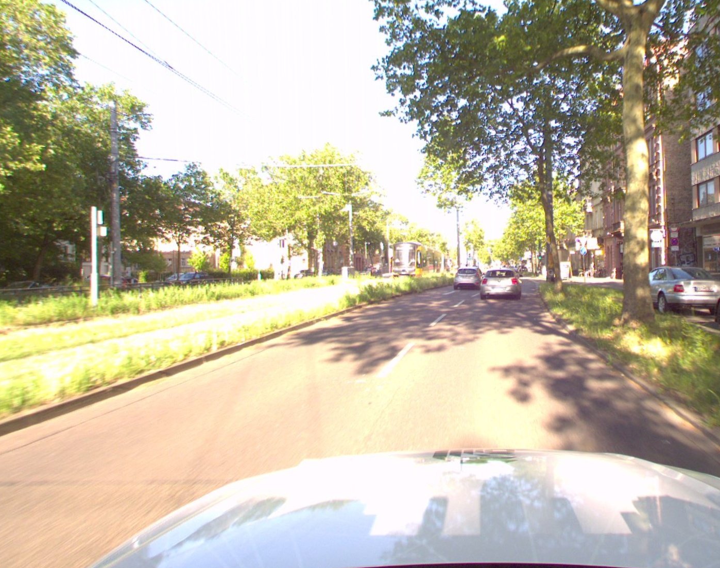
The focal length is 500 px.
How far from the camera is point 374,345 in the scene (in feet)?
32.5

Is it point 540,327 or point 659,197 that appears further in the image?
point 659,197

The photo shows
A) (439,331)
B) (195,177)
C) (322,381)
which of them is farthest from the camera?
(195,177)

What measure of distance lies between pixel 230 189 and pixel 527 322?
150ft

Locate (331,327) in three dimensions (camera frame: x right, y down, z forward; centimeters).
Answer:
(-56, 107, 1302)

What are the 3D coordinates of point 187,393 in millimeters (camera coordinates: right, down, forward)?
(-2001, 1314, 6801)

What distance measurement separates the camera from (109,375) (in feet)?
23.5

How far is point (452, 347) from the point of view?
913 centimetres

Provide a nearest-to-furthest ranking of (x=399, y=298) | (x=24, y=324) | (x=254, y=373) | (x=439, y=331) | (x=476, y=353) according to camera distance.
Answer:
(x=254, y=373) → (x=476, y=353) → (x=439, y=331) → (x=24, y=324) → (x=399, y=298)

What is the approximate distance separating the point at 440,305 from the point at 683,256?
2329cm

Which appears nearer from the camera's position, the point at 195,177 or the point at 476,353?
the point at 476,353

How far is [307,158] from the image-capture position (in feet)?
140

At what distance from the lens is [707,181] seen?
25.1 metres

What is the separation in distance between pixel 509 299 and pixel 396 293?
5535 millimetres

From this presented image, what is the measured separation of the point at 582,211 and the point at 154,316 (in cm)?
5627

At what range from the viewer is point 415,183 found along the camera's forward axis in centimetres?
4049

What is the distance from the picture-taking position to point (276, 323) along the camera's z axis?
12372 mm

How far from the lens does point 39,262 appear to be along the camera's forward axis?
4654cm

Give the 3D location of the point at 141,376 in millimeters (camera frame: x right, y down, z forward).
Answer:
(-2721, 1179, 7386)

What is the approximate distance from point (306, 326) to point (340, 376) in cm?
584

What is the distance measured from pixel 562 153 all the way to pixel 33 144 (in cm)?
2322

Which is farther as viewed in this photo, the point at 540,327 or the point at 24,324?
the point at 24,324

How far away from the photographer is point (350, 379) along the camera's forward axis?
22.9 ft
